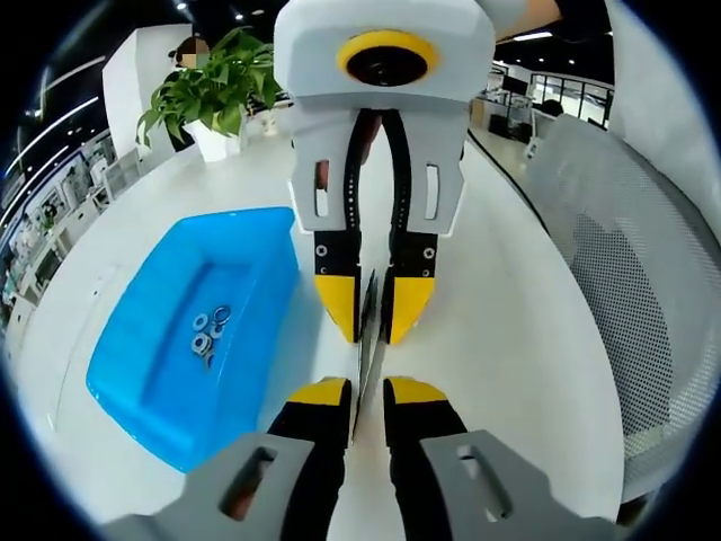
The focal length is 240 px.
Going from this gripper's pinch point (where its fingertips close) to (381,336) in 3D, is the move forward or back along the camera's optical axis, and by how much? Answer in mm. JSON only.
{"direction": "forward", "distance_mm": 28}

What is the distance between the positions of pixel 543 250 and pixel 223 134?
0.62 metres

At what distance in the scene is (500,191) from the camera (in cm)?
28.8

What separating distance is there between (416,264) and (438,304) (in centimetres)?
6.1

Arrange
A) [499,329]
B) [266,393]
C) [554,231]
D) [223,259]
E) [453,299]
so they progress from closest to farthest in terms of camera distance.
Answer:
[266,393] → [499,329] → [453,299] → [223,259] → [554,231]

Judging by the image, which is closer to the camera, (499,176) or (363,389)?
(363,389)

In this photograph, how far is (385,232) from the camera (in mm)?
219

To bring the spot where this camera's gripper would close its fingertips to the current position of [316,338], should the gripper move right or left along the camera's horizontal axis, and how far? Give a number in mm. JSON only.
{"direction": "left", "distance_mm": 34}

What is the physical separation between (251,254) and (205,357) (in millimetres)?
92

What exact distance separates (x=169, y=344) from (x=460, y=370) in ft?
0.68

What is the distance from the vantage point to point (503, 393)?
0.359ft

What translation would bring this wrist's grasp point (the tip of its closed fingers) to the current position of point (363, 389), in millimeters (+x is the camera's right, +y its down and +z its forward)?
(-4, 7, 4)

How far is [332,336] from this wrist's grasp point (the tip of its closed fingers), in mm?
41

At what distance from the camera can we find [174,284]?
0.504 feet

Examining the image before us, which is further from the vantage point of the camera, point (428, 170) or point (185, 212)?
point (185, 212)

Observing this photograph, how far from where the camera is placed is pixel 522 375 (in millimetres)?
115

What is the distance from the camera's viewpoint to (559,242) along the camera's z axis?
0.22 metres

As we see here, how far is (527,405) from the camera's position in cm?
10.1

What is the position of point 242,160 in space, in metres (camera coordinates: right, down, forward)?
(-0.266, -0.240, 0.428)

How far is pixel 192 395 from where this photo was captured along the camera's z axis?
106 millimetres

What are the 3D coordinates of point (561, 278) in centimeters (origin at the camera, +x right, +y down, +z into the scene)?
(18.6, 0.8, 16.9)

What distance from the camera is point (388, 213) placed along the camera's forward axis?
9.50 inches

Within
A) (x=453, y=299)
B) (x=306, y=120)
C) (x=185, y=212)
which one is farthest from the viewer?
(x=185, y=212)

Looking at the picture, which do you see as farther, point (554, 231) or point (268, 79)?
point (268, 79)

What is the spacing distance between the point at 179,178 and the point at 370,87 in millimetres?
614

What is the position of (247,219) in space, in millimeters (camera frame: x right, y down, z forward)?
(-87, -38, 159)

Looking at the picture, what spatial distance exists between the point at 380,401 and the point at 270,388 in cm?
6.3
